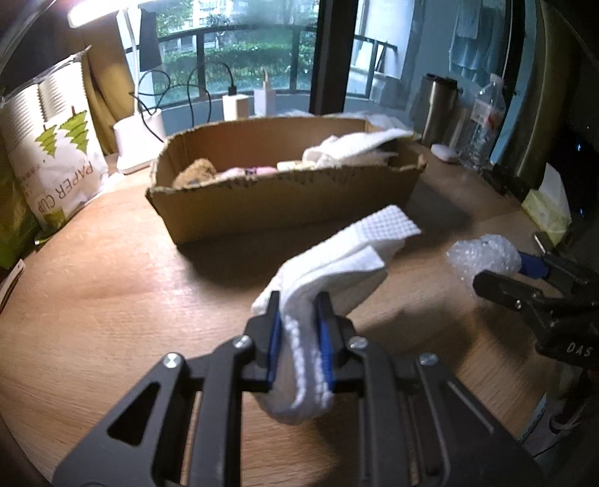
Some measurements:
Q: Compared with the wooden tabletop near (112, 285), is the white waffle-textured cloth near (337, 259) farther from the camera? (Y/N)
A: N.
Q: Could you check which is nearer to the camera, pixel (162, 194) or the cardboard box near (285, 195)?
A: Pixel (162, 194).
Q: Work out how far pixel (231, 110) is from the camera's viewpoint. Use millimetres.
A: 302 mm.
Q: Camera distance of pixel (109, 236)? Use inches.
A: 7.5 in.
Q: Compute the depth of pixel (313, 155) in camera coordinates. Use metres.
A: 0.250 m.
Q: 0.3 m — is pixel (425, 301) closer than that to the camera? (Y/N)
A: Y.
